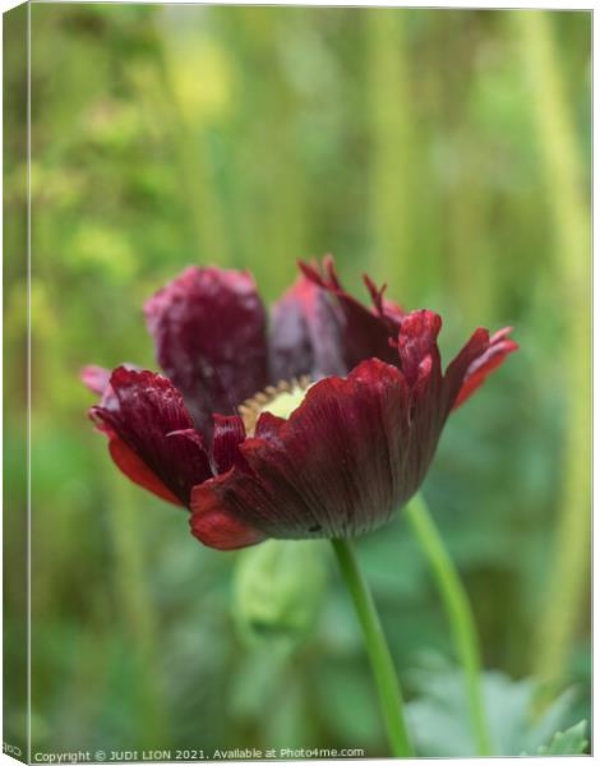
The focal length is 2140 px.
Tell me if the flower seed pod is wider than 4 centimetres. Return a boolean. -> false
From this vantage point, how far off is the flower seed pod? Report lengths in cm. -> 54 centimetres
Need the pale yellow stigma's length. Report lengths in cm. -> 2 centimetres
